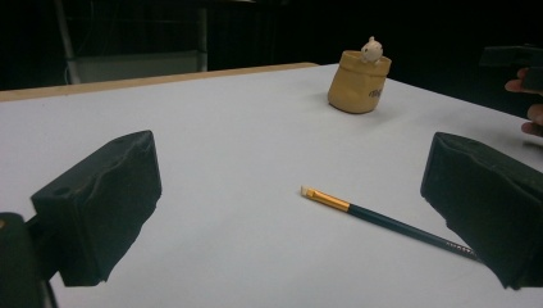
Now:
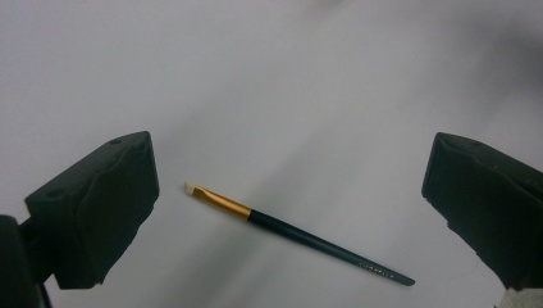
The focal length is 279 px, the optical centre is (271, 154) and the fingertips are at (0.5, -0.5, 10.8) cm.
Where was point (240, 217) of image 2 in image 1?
[341, 209]
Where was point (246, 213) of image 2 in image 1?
[346, 206]
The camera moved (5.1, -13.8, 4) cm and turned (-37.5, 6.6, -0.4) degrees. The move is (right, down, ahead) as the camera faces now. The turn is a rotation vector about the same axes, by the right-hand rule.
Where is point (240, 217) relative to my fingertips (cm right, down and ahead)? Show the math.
Match in image 1: (341, 209)
Lens distortion: small
With the camera's turn undone = (341, 209) rotated by (37.5, -6.6, 0.4) degrees = (312, 17)
Parallax in y = 17 − 217 = -200 px
Pixels from centre = 17 − 154 = -137 px
Depth = (focal length × move down − pixels from centre × move ahead) / parallax = (279 × (-13.8) − (-137) × 4) / (-200) = (-3850.2 − (-548)) / (-200) = -3302.2 / (-200) = 16.5 cm
Right of the camera = (x − centre x) × depth / focal length = (240 − 271) × 16.5 / 279 = -1.8 cm
Down from the camera = (y − centre y) × depth / focal length = (217 − 154) × 16.5 / 279 = 3.7 cm
From the fingertips = (right, down, depth) − fingertips = (-1.8, 3.7, 16.5) − (0.5, -0.5, 10.8) = (-2.3, 4.2, 5.7) cm
Would the fingertips close on that exact spot? no
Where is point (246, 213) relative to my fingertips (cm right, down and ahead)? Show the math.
Match in image 1: (346, 206)
Lens distortion: small
With the camera's turn undone = (346, 206) rotated by (37.5, -6.6, 0.4) degrees = (317, 14)
Parallax in y = 14 − 213 = -199 px
Pixels from centre = 14 − 154 = -140 px
Depth = (focal length × move down − pixels from centre × move ahead) / parallax = (279 × (-13.8) − (-140) × 4) / (-199) = (-3850.2 − (-560)) / (-199) = -3290.2 / (-199) = 16.5 cm
Right of the camera = (x − centre x) × depth / focal length = (246 − 271) × 16.5 / 279 = -1.5 cm
Down from the camera = (y − centre y) × depth / focal length = (213 − 154) × 16.5 / 279 = 3.5 cm
From the fingertips = (right, down, depth) − fingertips = (-1.5, 3.5, 16.5) − (0.5, -0.5, 10.8) = (-2.0, 4.0, 5.7) cm
Would the fingertips close on that exact spot? no
